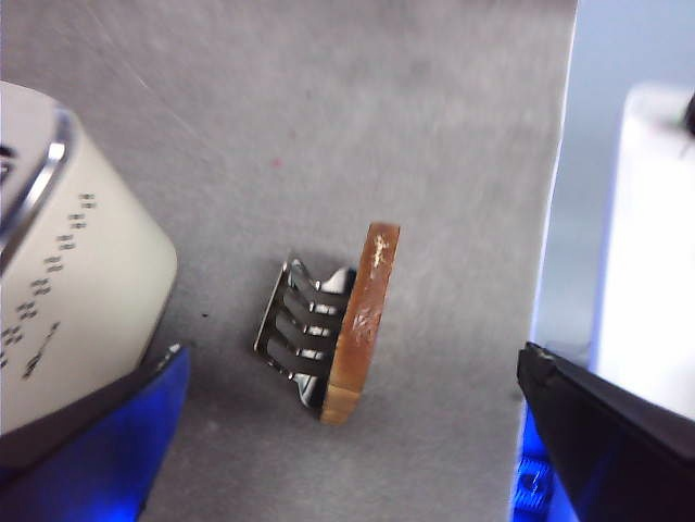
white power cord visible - N
